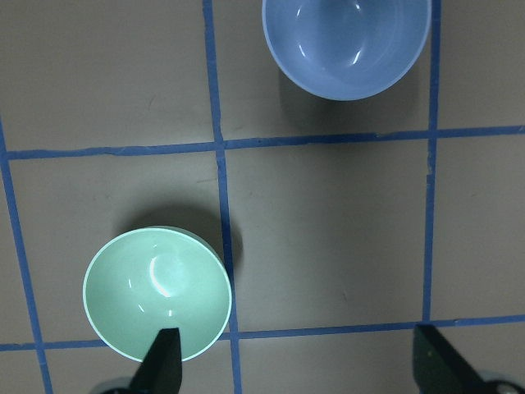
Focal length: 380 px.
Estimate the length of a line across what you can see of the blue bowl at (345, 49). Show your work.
True size: about 13.7 cm
Edges: (270, 50), (422, 50)
Size in the image = 422 - 270 = 152 px
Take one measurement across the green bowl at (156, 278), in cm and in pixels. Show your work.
True size: about 15.1 cm
Edges: (83, 295), (230, 292)
Size in the image = sqrt((230 - 83)^2 + (295 - 292)^2) = 147 px
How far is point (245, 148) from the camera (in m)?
0.44
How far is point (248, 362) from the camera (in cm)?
50.4
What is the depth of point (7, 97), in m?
0.42
